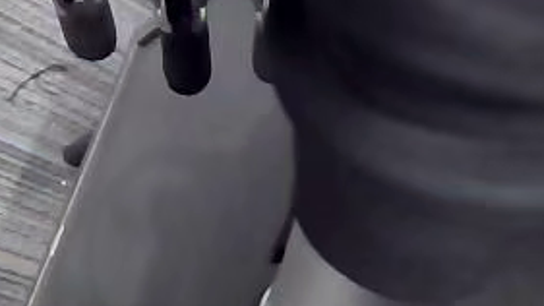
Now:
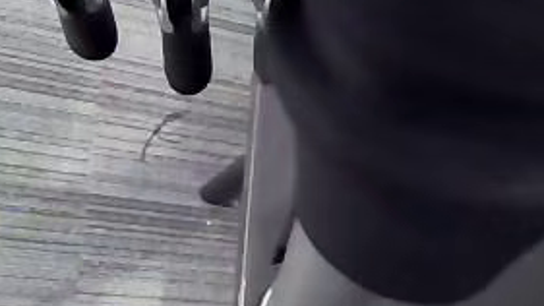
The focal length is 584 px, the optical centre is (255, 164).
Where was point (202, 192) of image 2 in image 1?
[65, 151]
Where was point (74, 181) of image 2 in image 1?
out of view
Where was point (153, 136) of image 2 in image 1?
[30, 80]
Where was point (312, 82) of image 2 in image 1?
on the gripper
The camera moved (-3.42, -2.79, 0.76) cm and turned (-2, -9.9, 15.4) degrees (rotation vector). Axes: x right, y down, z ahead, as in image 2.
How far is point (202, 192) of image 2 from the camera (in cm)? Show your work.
Match in image 1: (65, 151)
Lens distortion: small
Corrected for the turn = (65, 151) rotated by (2, 9.9, -15.4) degrees = (171, 167)
Shift in x = 171 - 202 = -31 px
Pixels from centre = 171 - 255 = -84 px
Depth = (focal length * move right - pixels from centre * move ahead) / shift = (584 * (-3.42) - (-84) * 0.76) / (-31) = (-1997.28 - (-63.84)) / (-31) = -1933.44 / (-31) = 62.4 cm
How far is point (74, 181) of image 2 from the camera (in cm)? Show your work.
Match in image 1: out of view, so can't triangulate
Estimated depth ~ 58.3 cm
